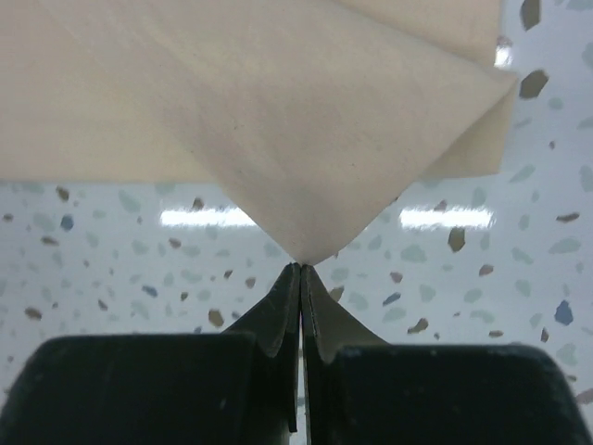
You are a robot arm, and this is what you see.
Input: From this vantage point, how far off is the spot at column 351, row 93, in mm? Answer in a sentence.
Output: The camera sees the spot at column 351, row 93 at a depth of 233 mm.
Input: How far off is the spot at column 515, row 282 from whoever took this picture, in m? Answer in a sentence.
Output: The distance from the camera to the spot at column 515, row 282 is 0.275 m.
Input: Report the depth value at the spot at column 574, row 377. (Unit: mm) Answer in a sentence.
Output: The z-distance from the camera to the spot at column 574, row 377 is 293 mm.
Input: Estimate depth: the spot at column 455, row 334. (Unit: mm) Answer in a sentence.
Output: The distance between the lens and the spot at column 455, row 334 is 296 mm.
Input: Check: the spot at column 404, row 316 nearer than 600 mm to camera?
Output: yes
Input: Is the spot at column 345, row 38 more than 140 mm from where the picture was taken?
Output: yes
